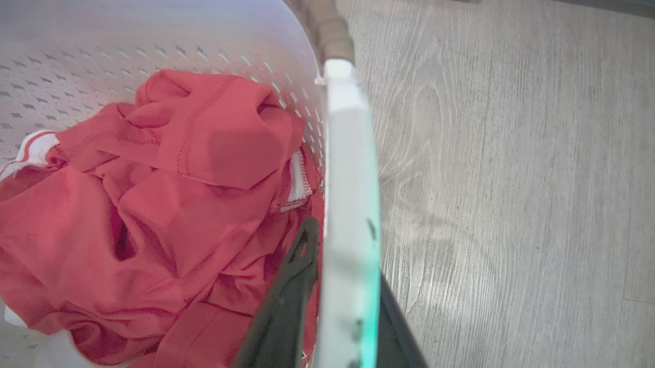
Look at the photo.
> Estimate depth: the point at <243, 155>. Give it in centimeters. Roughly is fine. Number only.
13
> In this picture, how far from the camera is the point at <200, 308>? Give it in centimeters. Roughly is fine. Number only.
15
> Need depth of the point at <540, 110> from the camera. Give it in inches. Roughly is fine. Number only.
12
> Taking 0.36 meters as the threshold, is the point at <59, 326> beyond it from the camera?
no
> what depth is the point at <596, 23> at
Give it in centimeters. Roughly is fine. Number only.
31
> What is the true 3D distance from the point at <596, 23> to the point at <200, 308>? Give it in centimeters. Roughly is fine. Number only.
54
